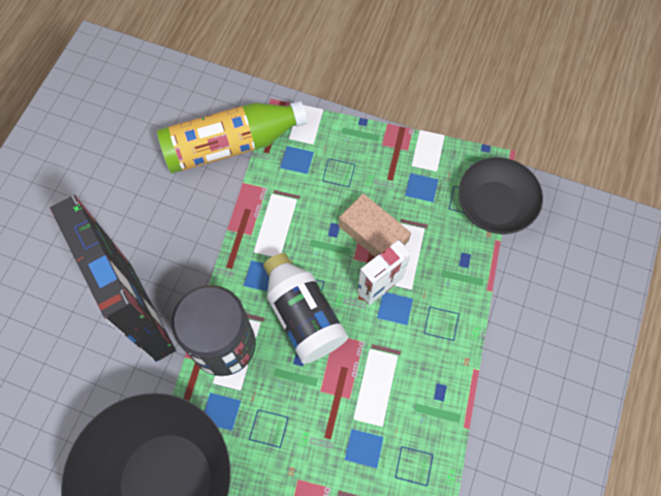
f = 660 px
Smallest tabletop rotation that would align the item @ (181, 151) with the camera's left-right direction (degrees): 19
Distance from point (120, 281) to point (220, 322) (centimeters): 11
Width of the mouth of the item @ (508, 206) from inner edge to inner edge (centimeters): 10
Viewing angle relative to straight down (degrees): 21
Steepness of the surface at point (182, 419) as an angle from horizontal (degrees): 65
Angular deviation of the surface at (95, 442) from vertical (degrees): 19
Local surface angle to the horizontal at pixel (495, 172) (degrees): 39
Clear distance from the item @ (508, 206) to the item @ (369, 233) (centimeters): 7
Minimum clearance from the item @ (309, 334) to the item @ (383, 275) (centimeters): 4
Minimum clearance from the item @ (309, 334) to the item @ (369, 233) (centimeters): 7
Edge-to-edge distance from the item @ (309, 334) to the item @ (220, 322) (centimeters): 3
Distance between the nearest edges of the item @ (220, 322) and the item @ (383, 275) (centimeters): 13
